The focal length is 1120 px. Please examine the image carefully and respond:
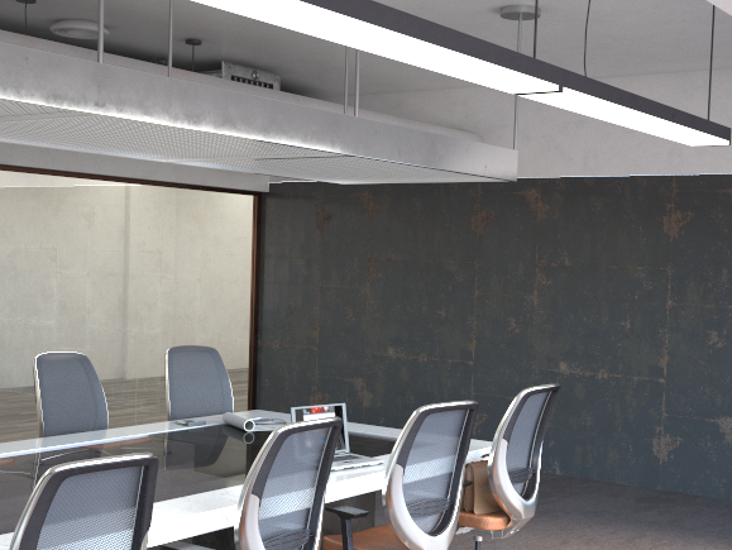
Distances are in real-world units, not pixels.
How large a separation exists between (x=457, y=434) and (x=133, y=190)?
5850mm

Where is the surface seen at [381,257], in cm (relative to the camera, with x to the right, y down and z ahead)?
(15, -17, 1066)

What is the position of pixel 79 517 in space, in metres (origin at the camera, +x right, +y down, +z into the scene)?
(-0.88, 0.74, 3.42)

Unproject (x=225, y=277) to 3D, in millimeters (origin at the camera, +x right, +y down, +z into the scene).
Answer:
(-1397, 28, 11210)

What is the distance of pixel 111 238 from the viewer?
10.0 m

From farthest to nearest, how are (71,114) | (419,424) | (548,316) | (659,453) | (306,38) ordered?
1. (548,316)
2. (659,453)
3. (306,38)
4. (419,424)
5. (71,114)

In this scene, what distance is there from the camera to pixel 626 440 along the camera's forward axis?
916 cm

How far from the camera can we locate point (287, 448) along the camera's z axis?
14.1 ft

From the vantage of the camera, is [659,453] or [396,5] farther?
[659,453]

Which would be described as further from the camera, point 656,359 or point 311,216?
point 311,216

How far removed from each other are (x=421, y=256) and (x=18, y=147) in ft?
12.0

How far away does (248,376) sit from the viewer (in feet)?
37.8

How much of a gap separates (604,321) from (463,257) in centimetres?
149

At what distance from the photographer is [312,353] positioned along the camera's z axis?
11.1 metres

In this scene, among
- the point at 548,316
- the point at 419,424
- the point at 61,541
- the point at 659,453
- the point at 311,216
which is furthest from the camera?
the point at 311,216

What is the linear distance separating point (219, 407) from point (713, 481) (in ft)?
13.1

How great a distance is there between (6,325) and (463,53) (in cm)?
639

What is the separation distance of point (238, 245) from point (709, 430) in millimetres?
5002

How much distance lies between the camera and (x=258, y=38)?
821cm

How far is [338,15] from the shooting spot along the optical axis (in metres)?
3.24

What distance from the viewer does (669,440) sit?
8943 millimetres

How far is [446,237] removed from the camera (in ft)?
33.5

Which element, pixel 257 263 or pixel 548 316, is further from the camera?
pixel 257 263
